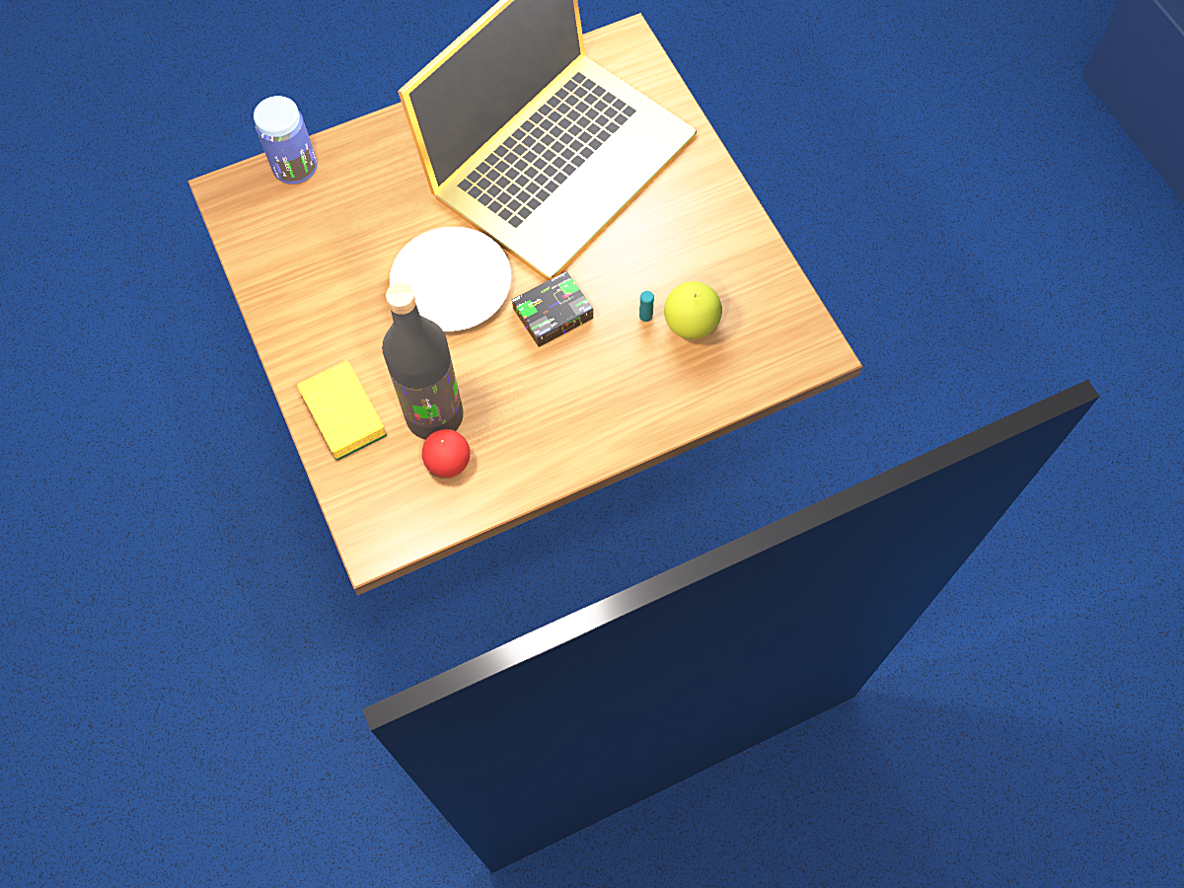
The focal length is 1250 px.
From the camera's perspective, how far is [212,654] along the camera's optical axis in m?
2.391

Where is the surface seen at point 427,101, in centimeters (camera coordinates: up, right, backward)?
(44.6, -21.4, -163.1)

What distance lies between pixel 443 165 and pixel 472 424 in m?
0.379

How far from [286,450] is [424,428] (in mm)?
1064

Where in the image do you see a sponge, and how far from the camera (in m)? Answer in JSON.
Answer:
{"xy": [341, 409], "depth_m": 1.602}

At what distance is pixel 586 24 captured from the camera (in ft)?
9.887

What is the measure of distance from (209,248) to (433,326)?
4.939 feet

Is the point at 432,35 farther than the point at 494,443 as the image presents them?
Yes

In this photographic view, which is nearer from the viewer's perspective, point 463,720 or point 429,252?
point 463,720

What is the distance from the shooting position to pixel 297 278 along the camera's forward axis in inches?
67.58

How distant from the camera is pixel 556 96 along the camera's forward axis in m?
1.825

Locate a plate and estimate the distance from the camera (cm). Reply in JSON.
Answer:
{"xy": [454, 275], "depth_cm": 171.2}

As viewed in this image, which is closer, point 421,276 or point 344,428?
point 344,428

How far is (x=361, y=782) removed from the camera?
2291 mm

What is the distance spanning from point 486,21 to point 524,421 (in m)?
0.525

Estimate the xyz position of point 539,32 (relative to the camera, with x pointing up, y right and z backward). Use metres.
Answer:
(0.570, -0.073, -1.736)

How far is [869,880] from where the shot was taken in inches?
87.20

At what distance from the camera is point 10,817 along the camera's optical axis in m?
2.271

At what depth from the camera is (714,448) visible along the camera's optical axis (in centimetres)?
255.7
